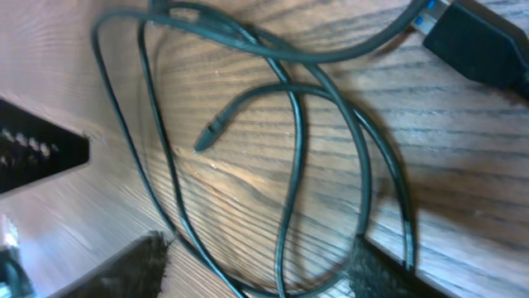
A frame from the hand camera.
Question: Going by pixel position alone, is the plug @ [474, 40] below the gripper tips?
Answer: No.

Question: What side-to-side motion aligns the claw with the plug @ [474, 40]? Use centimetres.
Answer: From here, 6.6 cm to the right.

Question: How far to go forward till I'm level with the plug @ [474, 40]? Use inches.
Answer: About 0.7 in.

